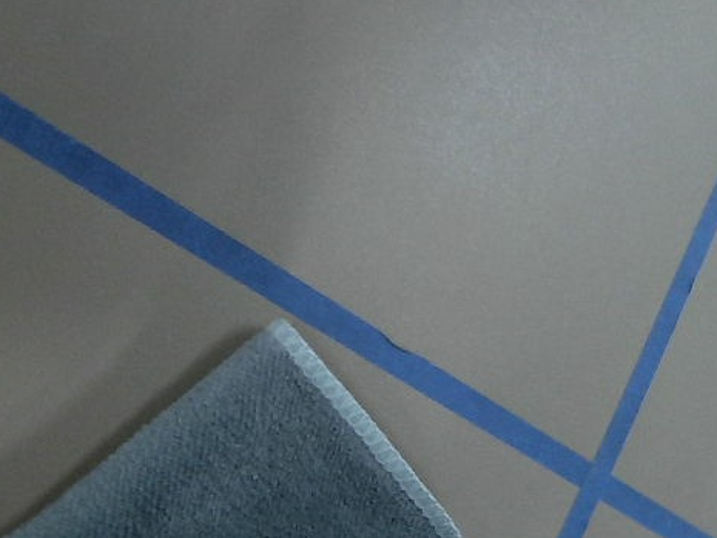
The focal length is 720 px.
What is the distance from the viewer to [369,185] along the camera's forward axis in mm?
226

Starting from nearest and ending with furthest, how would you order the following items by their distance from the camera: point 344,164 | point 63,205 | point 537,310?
point 63,205 → point 344,164 → point 537,310

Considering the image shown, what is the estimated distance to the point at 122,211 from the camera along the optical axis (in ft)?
0.650

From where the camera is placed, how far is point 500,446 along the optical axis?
0.809ft

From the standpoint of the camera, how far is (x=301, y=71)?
21.6cm

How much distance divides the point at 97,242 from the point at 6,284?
0.082 feet

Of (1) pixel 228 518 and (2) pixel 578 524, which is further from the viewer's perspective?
(2) pixel 578 524

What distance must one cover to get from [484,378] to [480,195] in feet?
0.204

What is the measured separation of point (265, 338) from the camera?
20.8 centimetres

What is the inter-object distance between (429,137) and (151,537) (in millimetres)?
144

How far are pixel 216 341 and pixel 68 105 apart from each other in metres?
0.077

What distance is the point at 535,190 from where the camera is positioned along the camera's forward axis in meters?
0.249

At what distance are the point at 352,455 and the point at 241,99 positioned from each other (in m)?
0.109

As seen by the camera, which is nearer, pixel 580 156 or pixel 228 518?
pixel 228 518

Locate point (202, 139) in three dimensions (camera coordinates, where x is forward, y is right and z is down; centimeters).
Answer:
(20.6, -4.5, -3.7)

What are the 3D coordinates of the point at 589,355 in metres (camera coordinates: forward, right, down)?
(0.260, 0.084, 0.031)

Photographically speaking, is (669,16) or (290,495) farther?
(669,16)

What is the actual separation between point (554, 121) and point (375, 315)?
0.095 metres

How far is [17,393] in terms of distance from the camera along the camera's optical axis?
0.622 feet

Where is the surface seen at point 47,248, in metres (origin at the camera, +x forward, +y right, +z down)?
(0.191, -0.083, -0.005)

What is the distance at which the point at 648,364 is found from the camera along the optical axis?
270 millimetres

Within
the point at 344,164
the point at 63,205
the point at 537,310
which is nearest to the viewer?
the point at 63,205

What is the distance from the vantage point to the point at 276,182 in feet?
0.703
